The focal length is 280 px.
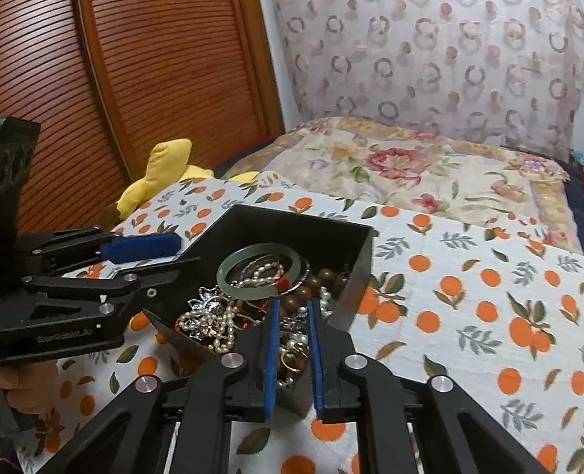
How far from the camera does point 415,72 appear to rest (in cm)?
150.3

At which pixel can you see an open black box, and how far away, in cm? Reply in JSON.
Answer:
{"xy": [296, 230], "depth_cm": 22.8}

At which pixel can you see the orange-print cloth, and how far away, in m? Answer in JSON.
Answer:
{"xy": [498, 296], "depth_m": 0.183}

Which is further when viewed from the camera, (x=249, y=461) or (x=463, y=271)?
(x=463, y=271)

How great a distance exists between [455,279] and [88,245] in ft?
0.93

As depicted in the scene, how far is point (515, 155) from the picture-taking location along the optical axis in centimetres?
90.5

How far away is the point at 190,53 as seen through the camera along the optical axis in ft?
2.74

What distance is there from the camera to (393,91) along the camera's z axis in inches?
65.94

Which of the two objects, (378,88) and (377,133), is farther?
(378,88)

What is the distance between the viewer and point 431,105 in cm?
159.2

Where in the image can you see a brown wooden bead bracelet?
(326,276)

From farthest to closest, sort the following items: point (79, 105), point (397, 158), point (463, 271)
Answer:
point (397, 158)
point (79, 105)
point (463, 271)

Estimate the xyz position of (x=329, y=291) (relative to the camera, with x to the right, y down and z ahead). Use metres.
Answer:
(0.029, 0.043, 0.218)

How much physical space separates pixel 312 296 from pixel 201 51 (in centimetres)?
108.2

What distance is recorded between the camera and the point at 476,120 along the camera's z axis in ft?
4.81

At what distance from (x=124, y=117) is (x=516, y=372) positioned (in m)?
1.01

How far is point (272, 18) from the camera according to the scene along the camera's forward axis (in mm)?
1690

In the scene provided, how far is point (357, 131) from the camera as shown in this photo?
1.23 m

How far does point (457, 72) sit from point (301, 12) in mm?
1187

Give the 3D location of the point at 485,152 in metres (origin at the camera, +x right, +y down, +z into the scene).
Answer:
(0.833, -0.365, 0.954)

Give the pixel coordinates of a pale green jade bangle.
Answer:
[258,250]

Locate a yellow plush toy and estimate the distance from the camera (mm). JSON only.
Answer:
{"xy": [159, 177], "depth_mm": 583}
